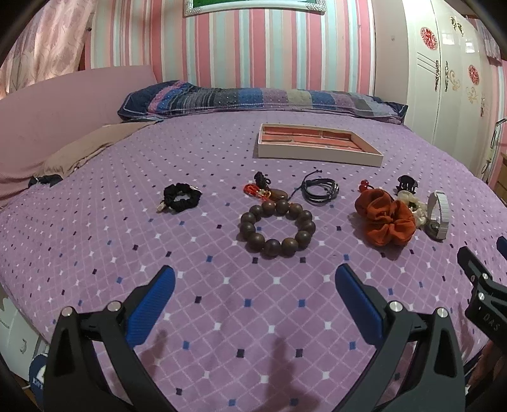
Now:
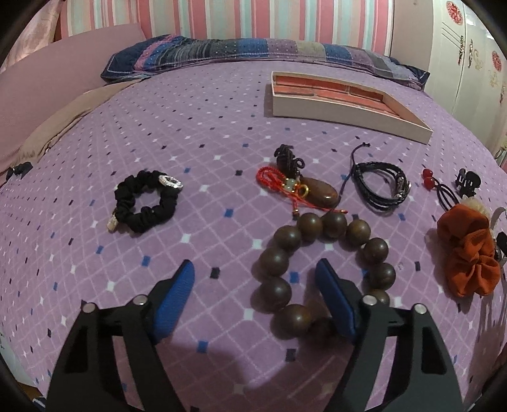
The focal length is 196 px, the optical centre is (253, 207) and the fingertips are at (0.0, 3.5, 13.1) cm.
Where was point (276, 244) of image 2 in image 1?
[249, 212]
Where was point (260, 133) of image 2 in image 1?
[248, 168]
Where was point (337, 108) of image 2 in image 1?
[305, 150]
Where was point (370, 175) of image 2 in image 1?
[315, 187]
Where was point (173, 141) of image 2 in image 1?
[193, 171]
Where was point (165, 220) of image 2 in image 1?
[192, 207]
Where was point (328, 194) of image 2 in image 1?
[282, 195]
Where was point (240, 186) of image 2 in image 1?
[234, 193]
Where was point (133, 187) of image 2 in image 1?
[174, 190]
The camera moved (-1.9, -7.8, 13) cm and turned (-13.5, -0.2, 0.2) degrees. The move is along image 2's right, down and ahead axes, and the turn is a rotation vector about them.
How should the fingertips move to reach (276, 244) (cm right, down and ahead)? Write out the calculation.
In image 1: (249, 212)
Lens distortion: small
Corrected for the turn = (249, 212) rotated by (13.5, 0.2, -0.2) degrees = (250, 165)
Shift in y = 165 - 244 = -79 px
Pixels from centre = 165 - 207 = -42 px
Depth = (focal length · move down - pixels from centre · move ahead) / shift = (196 · (-7.8) - (-42) · 13) / (-79) = (-1528.8 - (-546)) / (-79) = -982.8 / (-79) = 12.4 cm
Right of the camera = (x - centre x) · depth / focal length = (276 - 253) · 12.4 / 196 = 1.5 cm
Down from the camera = (y - centre y) · depth / focal length = (244 - 207) · 12.4 / 196 = 2.3 cm
From the fingertips = (right, down, depth) - fingertips = (1.5, 2.3, 12.4) - (0.0, 3.5, 13.1) = (1.5, -1.2, -0.7) cm
If I closed now, would that point be between the fingertips? maybe
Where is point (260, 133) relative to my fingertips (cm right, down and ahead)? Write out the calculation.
In image 1: (248, 168)
Lens distortion: too large to triangulate
Estimated depth ≈ 24.5 cm
Right of the camera ≈ 0.8 cm
Down from the camera ≈ -9.8 cm
From the fingertips = (right, down, depth) - fingertips = (0.8, -9.8, 24.5) - (0.0, 3.5, 13.1) = (0.8, -13.3, 11.4) cm
If I closed now, would that point be between the fingertips? no
